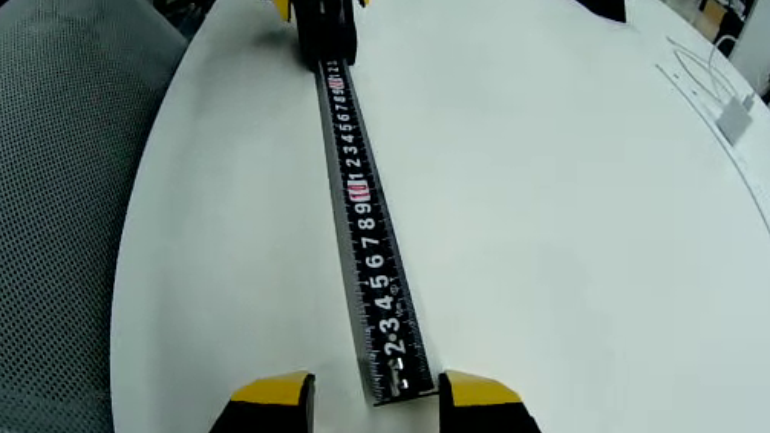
sensor-to-tape measure distance (centimetres):
12.4
the tape measure aperture needed (centimetres):
2.6
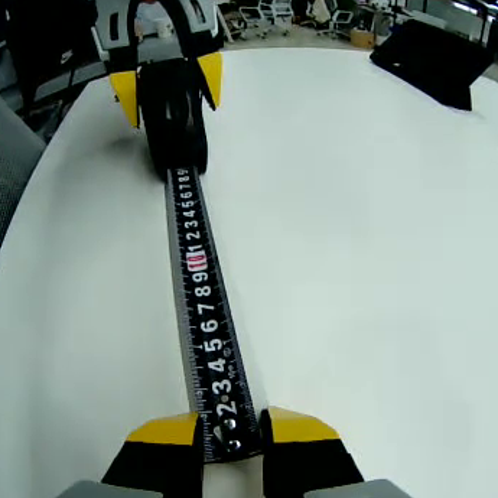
sensor-to-tape measure distance (centimetres):
13.2
